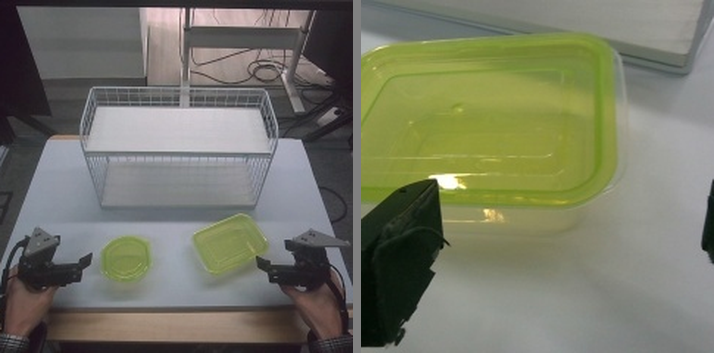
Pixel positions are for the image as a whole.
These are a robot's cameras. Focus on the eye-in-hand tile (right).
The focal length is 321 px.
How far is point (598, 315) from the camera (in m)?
0.140
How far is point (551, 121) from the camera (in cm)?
21.1
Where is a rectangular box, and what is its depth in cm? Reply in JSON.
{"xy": [461, 133], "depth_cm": 21.3}
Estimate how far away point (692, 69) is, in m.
0.221
